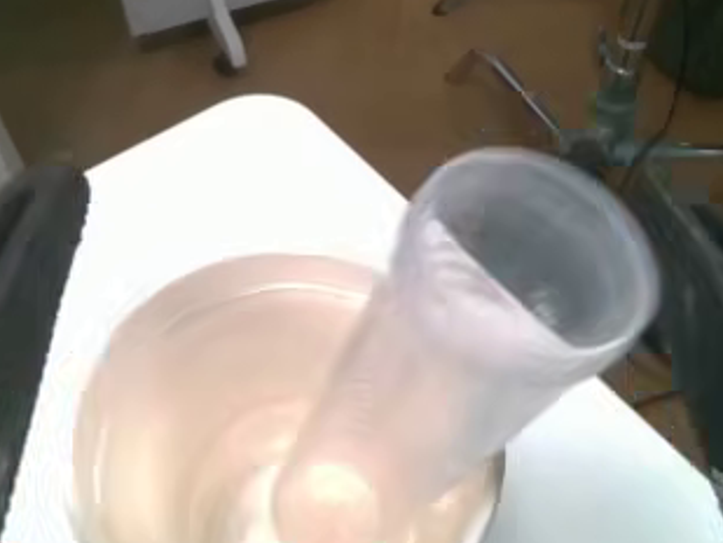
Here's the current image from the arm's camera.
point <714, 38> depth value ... 121.4 centimetres
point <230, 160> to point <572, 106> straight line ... 109.7 centimetres
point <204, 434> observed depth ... 14.3 centimetres
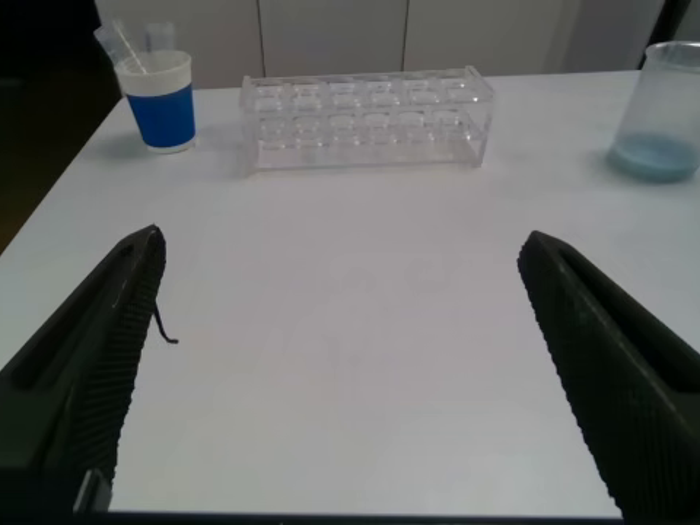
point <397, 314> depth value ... 33.4 centimetres
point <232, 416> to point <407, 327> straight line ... 12.9 centimetres
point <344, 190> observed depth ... 45.2 centimetres
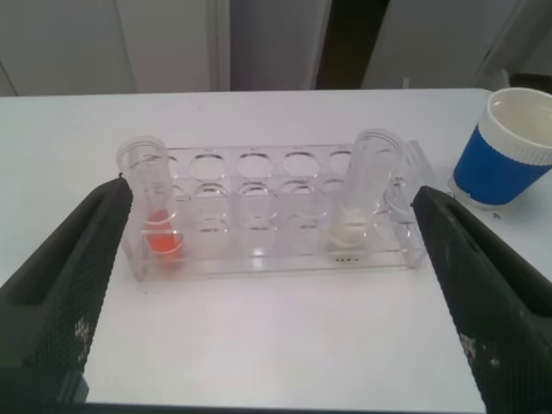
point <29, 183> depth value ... 33.2 centimetres
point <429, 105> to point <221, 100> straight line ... 24.9 centimetres
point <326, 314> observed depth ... 29.1 centimetres
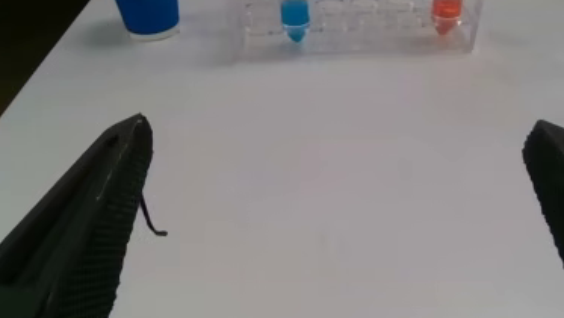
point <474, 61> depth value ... 45.9 centimetres
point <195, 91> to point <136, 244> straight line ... 17.4 centimetres
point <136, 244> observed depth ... 32.0 centimetres
